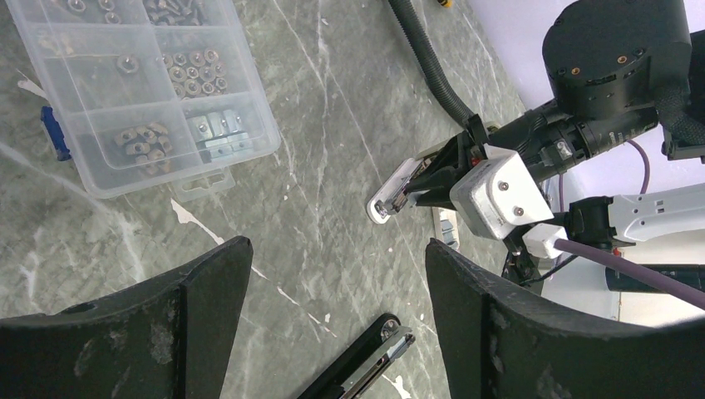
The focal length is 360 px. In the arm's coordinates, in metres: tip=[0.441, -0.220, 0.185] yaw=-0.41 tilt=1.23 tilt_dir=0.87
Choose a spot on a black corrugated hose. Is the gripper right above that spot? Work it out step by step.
Black corrugated hose: at (454, 105)
Spot straight below the gripper: (205, 264)
Offset right in the image ≈ 0.318 m
Offset up in the image ≈ 0.242 m
Image right, in the arm's axes = (cos(yaw), sin(yaw)) = (cos(-0.41), sin(-0.41)) = (0.917, -0.399)
Image up, in the arm's axes = (-sin(yaw), cos(yaw)) = (0.399, 0.917)
Move = offset right * image right + offset up * image up = 0.318 * (0.917, -0.399) + 0.242 * (0.399, 0.917) = (0.388, 0.095) m
Target = tip + move = (0.441, -0.220) + (0.388, 0.095) = (0.829, -0.125) m
Length of the move = sqrt(0.388^2 + 0.095^2) = 0.399 m
Lined up (within 0.02 m)? 0.399 >= 0.02, so no
